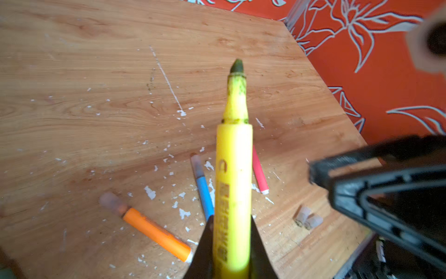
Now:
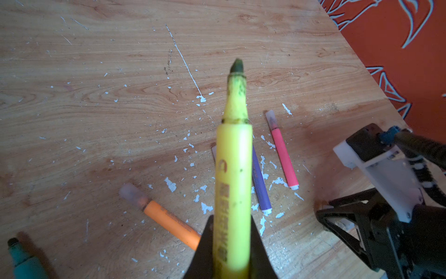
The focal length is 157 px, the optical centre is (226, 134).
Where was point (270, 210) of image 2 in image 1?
hidden
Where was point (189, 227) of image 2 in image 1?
[168, 232]
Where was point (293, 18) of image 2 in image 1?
[266, 43]
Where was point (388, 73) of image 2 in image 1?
[346, 92]
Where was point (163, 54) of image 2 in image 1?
[146, 71]
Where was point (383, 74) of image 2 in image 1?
[342, 93]
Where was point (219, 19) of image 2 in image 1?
[199, 42]
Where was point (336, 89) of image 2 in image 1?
[302, 105]
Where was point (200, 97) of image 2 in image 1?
[180, 112]
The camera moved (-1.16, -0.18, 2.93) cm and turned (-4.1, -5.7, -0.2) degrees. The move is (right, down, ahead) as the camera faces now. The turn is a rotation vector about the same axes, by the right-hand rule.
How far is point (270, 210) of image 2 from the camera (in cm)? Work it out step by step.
Same point in image 1: hidden, so can't triangulate
Estimated depth ≈ 23.3 cm
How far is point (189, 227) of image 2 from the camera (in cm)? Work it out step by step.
Same point in image 1: (168, 232)
Lens distortion: small, but non-square pixels can throw off triangulation
Estimated depth ≈ 19.1 cm
